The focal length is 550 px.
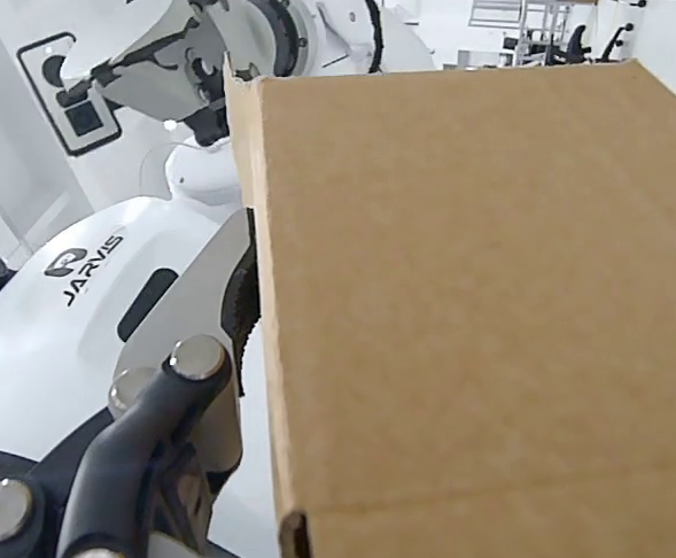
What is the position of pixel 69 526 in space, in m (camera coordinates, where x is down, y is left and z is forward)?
(0.030, 0.033, 0.068)

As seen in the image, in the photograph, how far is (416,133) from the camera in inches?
4.11

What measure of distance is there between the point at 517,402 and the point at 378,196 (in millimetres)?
40

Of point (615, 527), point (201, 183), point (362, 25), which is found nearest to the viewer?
point (615, 527)

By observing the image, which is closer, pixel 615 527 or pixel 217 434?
pixel 615 527

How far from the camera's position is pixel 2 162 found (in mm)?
4210

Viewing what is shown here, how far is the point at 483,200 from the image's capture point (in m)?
0.093

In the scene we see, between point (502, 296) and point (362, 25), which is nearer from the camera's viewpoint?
point (502, 296)

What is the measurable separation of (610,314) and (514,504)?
1.23 inches

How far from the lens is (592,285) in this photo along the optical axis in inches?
3.22

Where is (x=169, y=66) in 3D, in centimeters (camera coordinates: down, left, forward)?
(-10.4, 8.5, 26.0)

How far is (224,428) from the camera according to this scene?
0.088m

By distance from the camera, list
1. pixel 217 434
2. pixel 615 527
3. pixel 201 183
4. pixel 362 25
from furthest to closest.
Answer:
pixel 201 183
pixel 362 25
pixel 217 434
pixel 615 527

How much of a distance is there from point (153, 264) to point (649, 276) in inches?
15.80

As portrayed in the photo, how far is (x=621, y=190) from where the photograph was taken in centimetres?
9.5

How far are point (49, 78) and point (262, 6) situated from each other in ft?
0.424

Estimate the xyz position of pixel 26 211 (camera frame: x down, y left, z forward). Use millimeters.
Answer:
(-549, 2667, 4512)

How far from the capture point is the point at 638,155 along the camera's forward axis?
0.100 m

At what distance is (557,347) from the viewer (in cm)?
7.5

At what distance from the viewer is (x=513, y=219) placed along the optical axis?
0.295 feet

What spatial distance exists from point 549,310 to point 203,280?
0.206ft

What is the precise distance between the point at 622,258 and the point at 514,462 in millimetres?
38
